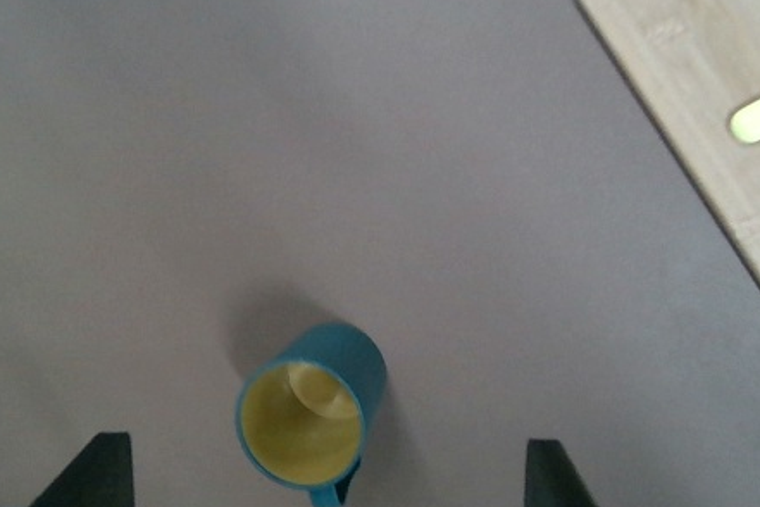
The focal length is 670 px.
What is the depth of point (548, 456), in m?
0.138
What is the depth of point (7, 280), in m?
0.533
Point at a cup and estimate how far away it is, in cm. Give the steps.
Location: (307, 406)
Edge pixels: (281, 483), (334, 323)
Span in the image = √((334 - 281)² + (483 - 323)²) = 169 px
True span ≈ 11.5 cm
Distance = focal length × true span / span in the image = 670 × 11.5 / 169 = 45.6 cm
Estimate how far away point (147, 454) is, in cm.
52.8
